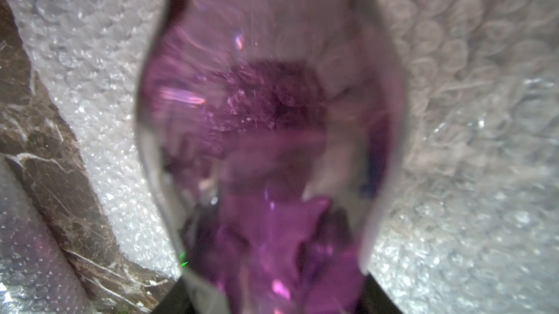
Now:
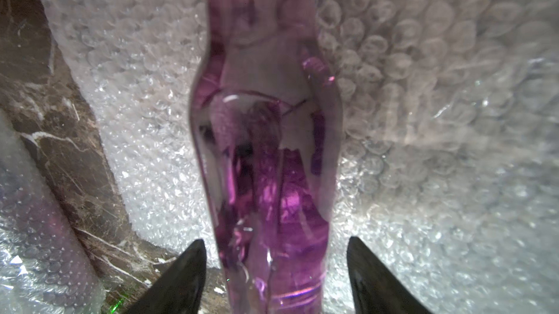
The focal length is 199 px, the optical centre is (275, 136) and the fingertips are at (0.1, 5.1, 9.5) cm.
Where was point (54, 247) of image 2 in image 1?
[40, 272]
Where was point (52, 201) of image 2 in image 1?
[39, 223]
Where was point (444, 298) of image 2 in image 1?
out of view
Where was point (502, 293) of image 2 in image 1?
out of view
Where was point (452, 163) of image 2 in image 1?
[448, 187]
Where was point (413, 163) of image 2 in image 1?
[407, 186]
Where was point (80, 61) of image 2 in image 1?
[59, 82]
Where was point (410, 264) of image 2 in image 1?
[407, 288]
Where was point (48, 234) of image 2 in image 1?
[35, 258]
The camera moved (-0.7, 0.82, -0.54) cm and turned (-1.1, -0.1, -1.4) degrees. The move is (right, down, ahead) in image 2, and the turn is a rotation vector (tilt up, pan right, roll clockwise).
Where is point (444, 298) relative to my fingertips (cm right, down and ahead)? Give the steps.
Same point in image 1: out of view, so can't triangulate
Depth by eye ~ 11.5 cm
Right of the camera ~ 9.8 cm
Down from the camera ~ 8.8 cm
From the fingertips = (right, down, depth) - fingertips = (9.8, 8.8, 11.5) - (0.1, 5.1, 9.5) = (9.7, 3.7, 2.0) cm
Between the fingers? no
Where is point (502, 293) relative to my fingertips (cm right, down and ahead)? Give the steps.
Same point in image 1: out of view, so can't triangulate
Depth by eye ~ 10.3 cm
Right of the camera ~ 11.8 cm
Down from the camera ~ 7.7 cm
From the fingertips = (right, down, depth) - fingertips = (11.8, 7.7, 10.3) - (0.1, 5.1, 9.5) = (11.7, 2.6, 0.8) cm
Between the fingers? no
